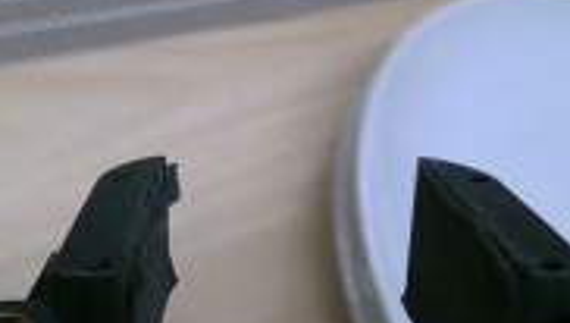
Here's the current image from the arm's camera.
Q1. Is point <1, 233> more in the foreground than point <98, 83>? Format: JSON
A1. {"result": true}

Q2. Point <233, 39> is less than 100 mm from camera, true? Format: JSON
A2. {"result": false}

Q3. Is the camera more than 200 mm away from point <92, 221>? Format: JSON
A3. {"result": false}

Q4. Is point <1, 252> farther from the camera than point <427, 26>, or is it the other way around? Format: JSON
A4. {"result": "point <427, 26>"}

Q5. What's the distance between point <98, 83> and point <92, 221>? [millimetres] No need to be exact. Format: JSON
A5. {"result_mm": 127}

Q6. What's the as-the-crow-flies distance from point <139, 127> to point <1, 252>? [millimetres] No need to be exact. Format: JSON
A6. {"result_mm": 54}

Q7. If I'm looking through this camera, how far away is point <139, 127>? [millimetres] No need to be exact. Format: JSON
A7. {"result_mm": 197}

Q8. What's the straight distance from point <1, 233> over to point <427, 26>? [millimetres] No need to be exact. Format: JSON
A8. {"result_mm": 142}

